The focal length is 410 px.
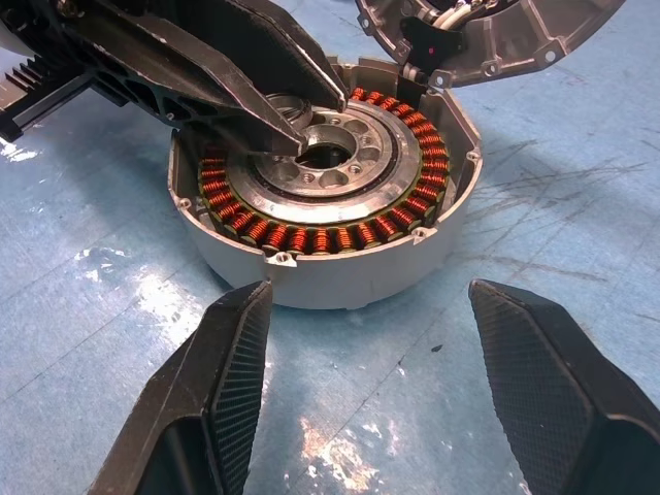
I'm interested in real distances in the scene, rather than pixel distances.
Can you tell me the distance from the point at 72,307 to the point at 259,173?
7.5 centimetres

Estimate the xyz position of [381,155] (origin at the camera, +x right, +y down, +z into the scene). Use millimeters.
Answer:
(18, -30, 128)

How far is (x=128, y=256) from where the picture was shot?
14.1 centimetres

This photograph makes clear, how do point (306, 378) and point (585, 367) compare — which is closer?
point (585, 367)

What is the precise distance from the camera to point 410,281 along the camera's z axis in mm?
118

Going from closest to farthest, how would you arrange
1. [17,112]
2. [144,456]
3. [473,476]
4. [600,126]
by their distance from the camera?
[144,456], [473,476], [17,112], [600,126]

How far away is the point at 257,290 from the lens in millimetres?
100

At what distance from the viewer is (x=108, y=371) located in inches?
4.65

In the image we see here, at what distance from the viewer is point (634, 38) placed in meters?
0.21

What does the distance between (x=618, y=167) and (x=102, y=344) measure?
0.20 metres

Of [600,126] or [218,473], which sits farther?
[600,126]

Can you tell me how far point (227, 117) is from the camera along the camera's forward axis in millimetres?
110

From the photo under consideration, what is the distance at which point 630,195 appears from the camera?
15.0 centimetres

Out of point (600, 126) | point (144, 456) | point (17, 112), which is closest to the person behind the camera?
point (144, 456)

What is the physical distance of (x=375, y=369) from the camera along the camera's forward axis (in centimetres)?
11.7

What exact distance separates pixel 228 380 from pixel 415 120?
109mm

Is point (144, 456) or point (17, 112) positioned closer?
point (144, 456)

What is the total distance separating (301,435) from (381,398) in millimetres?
24

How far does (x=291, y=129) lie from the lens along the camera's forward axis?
11.1cm

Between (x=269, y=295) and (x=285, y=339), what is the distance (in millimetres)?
24

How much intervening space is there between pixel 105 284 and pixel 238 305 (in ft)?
0.24

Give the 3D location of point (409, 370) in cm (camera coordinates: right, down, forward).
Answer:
(2.5, 3.5, 11.7)

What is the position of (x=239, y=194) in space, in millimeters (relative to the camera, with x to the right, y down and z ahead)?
(-24, -16, 119)
